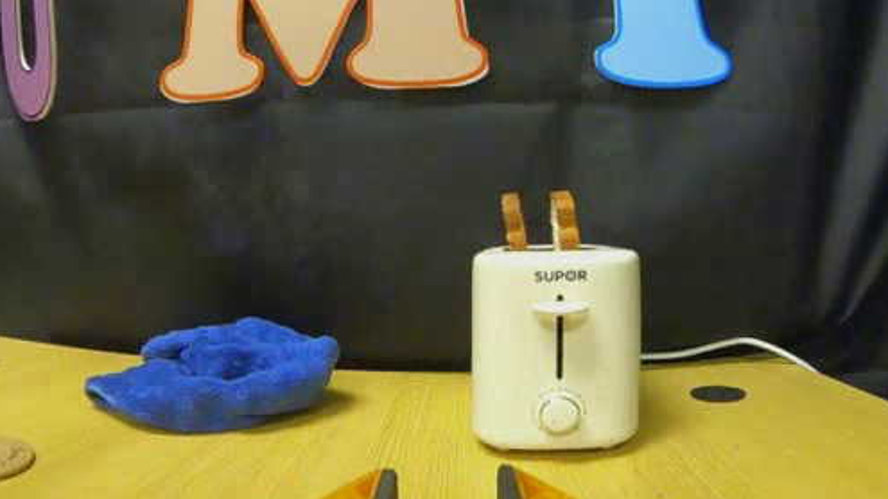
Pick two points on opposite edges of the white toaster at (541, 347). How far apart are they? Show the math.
True span ≈ 12.9 cm
Edges: (472, 347), (639, 347)
Span in the image = 639 - 472 = 167 px
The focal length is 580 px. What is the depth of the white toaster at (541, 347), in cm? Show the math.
Distance = focal length * true span / span in the image = 580 * 12.9 / 167 = 44.8 cm
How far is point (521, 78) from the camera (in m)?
0.640
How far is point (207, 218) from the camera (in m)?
0.652
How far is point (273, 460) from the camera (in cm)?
39.8
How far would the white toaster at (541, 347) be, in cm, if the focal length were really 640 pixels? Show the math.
Distance = focal length * true span / span in the image = 640 * 12.9 / 167 = 49.4 cm
